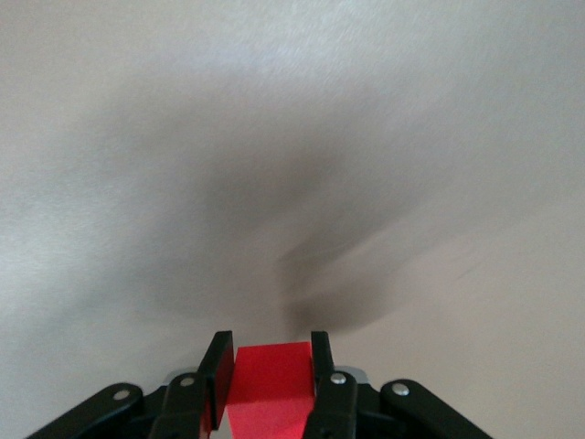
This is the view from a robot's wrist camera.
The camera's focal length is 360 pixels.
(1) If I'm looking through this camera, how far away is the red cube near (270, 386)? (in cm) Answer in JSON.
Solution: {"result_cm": 14.2}
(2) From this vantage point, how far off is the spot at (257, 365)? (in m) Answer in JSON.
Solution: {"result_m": 0.154}
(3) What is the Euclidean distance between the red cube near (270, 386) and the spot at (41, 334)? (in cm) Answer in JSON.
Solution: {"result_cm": 14.0}
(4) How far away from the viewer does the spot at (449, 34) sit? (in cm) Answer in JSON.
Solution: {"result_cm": 15.4}
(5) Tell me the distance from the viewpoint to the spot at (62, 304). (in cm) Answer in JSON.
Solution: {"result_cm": 18.8}
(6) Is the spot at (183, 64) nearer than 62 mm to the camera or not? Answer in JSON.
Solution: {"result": false}
